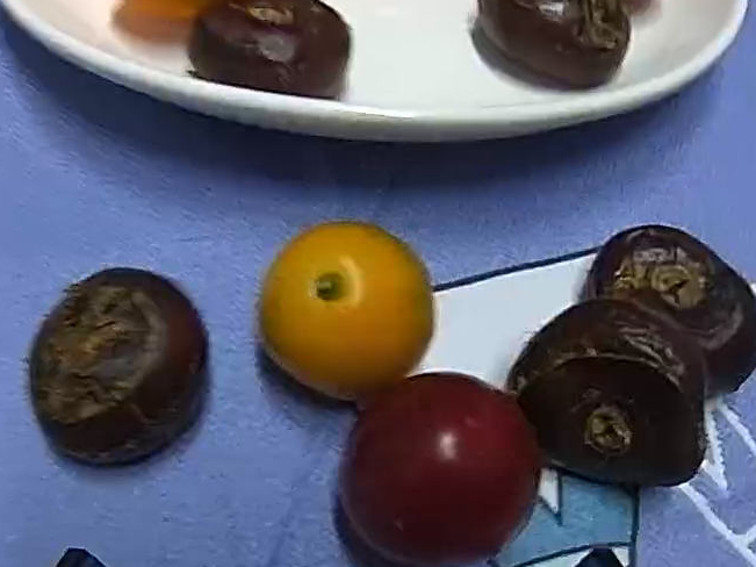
the dark red tomato at (440, 469) width, estimated: 1.4 inches
the yellow tomato at (344, 307) width, estimated: 1.3 inches
farther one between the white plate at (420, 80) and the yellow tomato at (344, 307): the white plate
3D distance between the white plate at (420, 80) and the dark red tomato at (440, 469): 4.5 inches
